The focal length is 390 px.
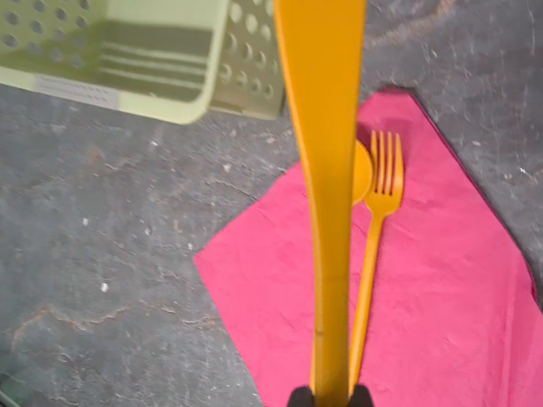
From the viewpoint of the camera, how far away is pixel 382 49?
0.233 meters

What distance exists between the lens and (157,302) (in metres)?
0.341

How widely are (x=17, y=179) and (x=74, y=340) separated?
171 mm

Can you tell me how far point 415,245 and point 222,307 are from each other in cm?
15.2

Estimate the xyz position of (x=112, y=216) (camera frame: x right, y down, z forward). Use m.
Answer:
(-0.135, 0.010, 0.369)

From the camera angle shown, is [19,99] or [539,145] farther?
[19,99]

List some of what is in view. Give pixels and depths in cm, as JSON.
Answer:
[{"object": "orange knife", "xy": [323, 42], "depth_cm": 5.7}, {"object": "pink paper napkin", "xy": [447, 310], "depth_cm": 21.3}]

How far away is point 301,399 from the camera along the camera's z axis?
0.088 meters

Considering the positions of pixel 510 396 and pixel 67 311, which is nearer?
pixel 510 396

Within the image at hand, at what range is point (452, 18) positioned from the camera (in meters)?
0.210

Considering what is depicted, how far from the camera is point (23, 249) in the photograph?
44.3cm

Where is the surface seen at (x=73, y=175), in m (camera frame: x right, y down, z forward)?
(-0.180, -0.025, 0.397)

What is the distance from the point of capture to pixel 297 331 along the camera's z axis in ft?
0.874

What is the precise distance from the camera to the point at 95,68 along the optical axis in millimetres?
365

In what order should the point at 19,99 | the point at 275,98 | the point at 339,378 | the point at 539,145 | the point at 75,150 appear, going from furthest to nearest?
the point at 19,99 → the point at 75,150 → the point at 275,98 → the point at 539,145 → the point at 339,378

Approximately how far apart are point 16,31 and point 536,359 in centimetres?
39.9

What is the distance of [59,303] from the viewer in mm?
412

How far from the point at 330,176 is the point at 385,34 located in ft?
0.662
